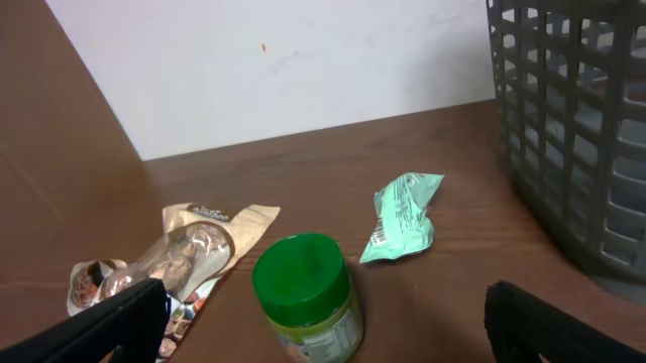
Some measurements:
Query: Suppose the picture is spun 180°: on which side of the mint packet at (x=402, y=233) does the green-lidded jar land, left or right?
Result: Right.
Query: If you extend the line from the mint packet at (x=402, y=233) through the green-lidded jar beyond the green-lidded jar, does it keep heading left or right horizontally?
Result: Left.
